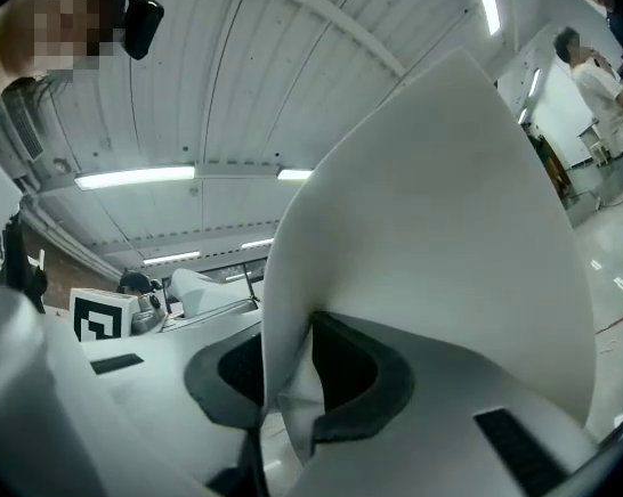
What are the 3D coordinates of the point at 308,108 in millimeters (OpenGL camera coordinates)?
(-16, 1586, -1574)

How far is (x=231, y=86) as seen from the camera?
101.6 cm

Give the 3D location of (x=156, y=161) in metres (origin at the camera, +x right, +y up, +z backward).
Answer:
(-1.759, 0.938, -1.355)

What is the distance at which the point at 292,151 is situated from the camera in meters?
2.170

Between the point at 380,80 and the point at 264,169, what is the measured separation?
1.928 meters

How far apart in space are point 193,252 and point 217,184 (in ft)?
7.533

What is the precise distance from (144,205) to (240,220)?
6.219 feet

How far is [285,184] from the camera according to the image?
285.4cm

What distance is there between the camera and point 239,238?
411.8 centimetres

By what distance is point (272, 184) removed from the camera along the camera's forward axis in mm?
2704

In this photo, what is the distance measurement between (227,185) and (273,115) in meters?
1.274

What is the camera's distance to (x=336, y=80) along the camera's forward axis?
1299mm

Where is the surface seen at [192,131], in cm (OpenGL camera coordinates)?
(-122.5, 116.7, -127.2)

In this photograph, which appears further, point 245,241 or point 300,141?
point 245,241

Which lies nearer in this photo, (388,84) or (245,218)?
(388,84)

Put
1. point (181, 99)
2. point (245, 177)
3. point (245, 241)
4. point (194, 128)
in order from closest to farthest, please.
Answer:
point (181, 99), point (194, 128), point (245, 177), point (245, 241)

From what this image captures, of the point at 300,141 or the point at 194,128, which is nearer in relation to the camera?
the point at 194,128

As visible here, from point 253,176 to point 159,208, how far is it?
1653 millimetres

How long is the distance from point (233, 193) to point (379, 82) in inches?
104.00

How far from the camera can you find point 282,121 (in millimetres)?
1628

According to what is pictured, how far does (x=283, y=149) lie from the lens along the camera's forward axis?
2.084 meters

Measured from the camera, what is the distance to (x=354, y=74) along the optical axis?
1.275 metres

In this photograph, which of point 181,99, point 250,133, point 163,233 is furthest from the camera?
point 163,233
